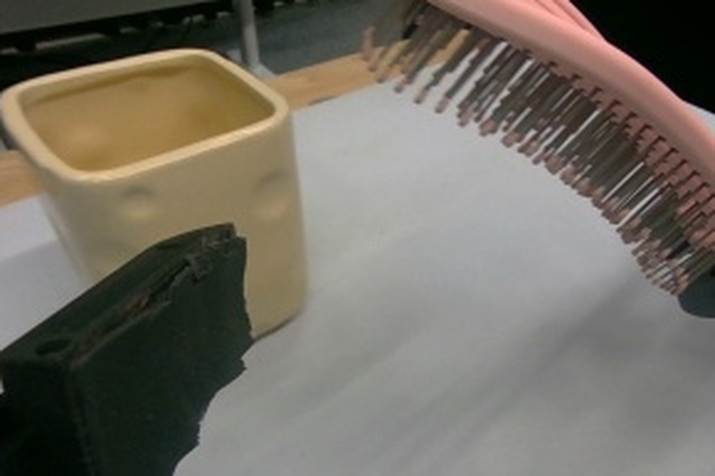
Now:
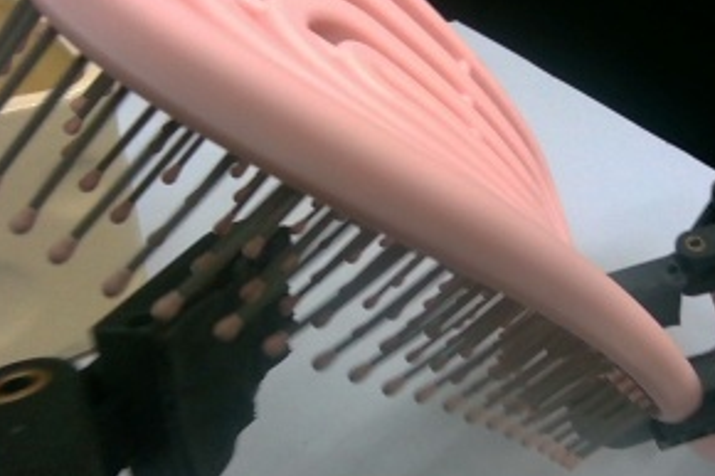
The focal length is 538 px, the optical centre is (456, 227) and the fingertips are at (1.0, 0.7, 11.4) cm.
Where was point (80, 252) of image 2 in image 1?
[274, 245]
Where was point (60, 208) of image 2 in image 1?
[262, 213]
